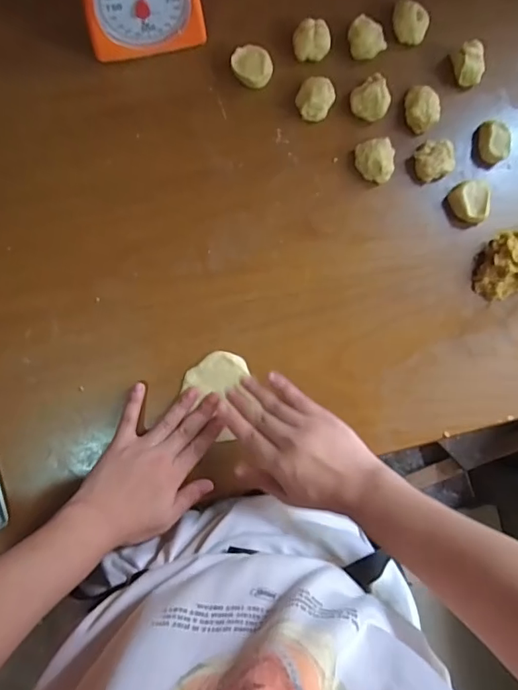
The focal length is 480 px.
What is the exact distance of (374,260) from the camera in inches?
21.81

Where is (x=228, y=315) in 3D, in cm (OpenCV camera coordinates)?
(-3.4, -3.3, 53.7)

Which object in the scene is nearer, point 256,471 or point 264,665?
point 264,665

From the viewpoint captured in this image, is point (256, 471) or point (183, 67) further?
point (183, 67)

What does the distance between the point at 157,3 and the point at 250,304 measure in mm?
317

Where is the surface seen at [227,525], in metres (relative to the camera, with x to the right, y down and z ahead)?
(-0.030, 0.170, 0.455)

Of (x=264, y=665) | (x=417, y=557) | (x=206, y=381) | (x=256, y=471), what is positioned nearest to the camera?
(x=264, y=665)

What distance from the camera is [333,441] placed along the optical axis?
0.441 metres

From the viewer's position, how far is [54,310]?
1.672ft

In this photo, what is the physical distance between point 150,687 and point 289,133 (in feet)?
1.708

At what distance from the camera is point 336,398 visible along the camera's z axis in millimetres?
544

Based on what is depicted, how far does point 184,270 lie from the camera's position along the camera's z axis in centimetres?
53.3

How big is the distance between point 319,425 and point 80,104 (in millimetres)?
428

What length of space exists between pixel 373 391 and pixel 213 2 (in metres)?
0.472

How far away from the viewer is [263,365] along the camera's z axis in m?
0.535

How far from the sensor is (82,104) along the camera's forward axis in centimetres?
52.8

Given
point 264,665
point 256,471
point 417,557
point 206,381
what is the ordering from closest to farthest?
point 264,665
point 417,557
point 256,471
point 206,381

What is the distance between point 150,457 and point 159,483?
27 mm

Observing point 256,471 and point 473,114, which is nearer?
point 256,471

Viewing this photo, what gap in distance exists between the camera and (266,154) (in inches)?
21.42

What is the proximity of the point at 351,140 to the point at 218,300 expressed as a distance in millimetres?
240

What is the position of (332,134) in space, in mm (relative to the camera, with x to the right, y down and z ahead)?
(84, -241, 553)

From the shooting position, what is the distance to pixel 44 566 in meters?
0.358
